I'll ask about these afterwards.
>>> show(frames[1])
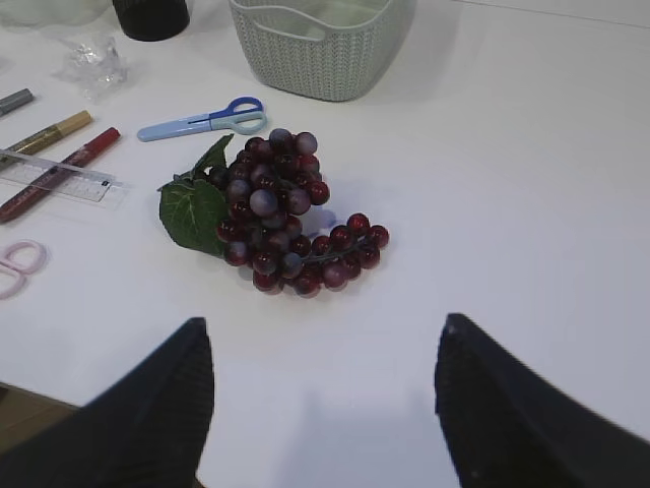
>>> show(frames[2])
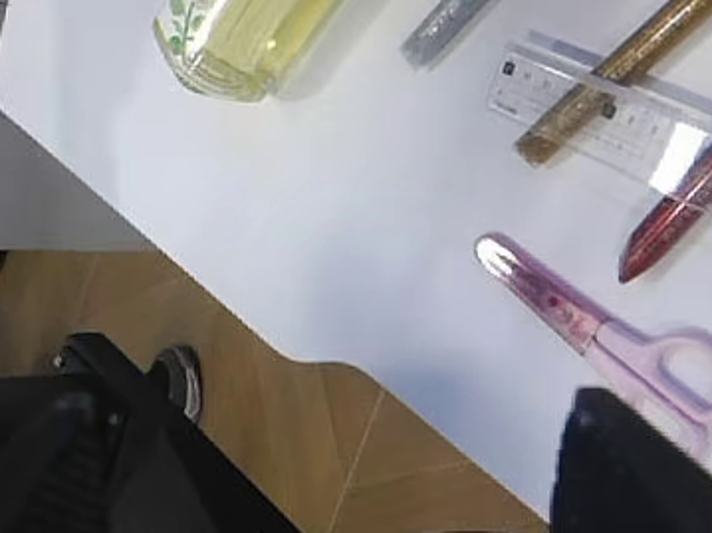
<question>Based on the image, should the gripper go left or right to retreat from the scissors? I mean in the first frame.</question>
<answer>right</answer>
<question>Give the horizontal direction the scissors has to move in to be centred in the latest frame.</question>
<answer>left</answer>
